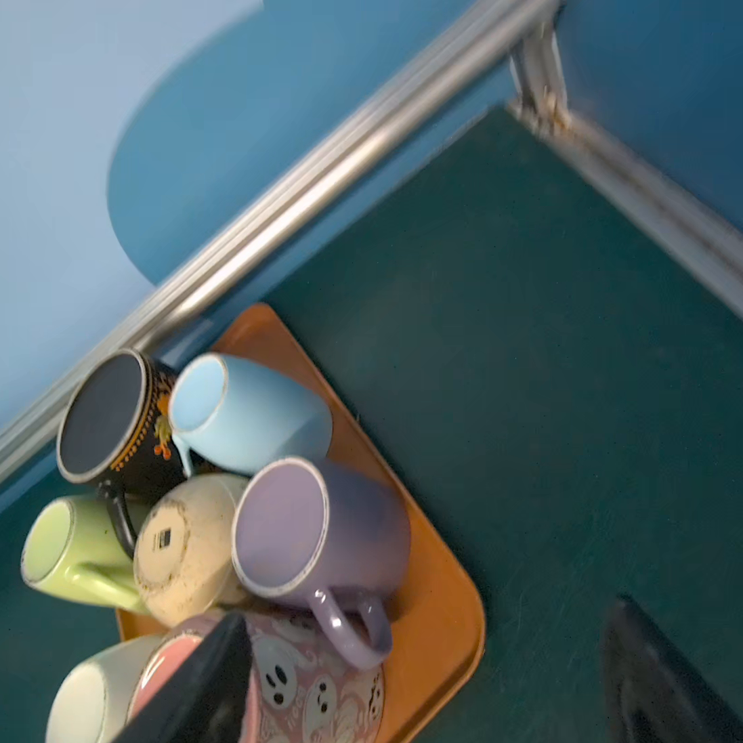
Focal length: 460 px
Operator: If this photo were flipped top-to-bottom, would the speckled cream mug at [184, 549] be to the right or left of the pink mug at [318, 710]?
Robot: left
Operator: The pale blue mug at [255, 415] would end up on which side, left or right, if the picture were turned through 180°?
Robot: right
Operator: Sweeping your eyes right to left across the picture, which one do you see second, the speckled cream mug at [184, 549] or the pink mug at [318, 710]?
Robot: the speckled cream mug
